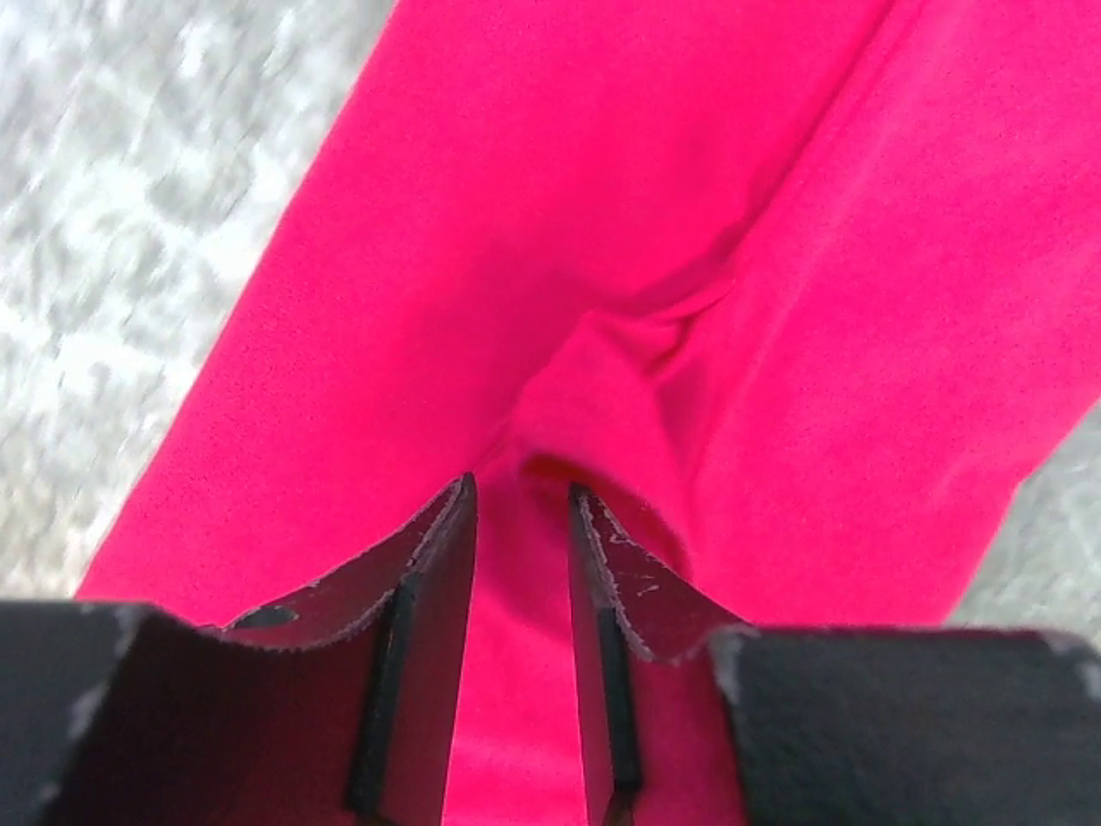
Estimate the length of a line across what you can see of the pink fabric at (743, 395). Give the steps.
Real size ≈ 20.1 cm
Edges: (317, 163), (992, 532)
Size in pixels = √((992 - 317)² + (532 - 163)²) = 769 px
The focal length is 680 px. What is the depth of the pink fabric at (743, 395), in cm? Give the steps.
Distance = focal length × real size / size in pixels = 680 × 20.1 / 769 = 17.8 cm
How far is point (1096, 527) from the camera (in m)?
0.195
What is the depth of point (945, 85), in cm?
15.9
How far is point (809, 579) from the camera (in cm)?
18.5
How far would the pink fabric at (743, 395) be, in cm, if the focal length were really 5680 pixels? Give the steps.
Distance = focal length × real size / size in pixels = 5680 × 20.1 / 769 = 148.5 cm
